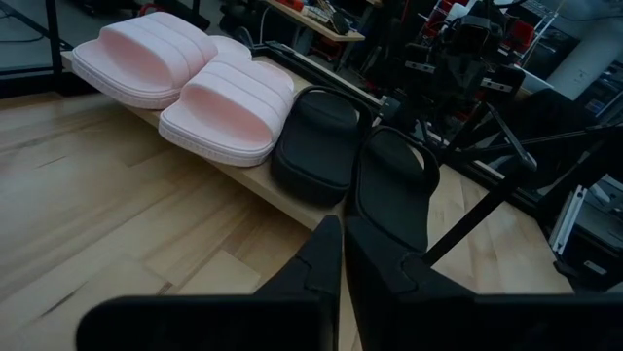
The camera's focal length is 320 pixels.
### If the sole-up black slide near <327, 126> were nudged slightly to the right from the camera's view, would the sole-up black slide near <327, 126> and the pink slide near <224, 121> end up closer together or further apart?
further apart

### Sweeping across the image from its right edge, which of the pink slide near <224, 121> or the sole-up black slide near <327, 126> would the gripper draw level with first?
the sole-up black slide

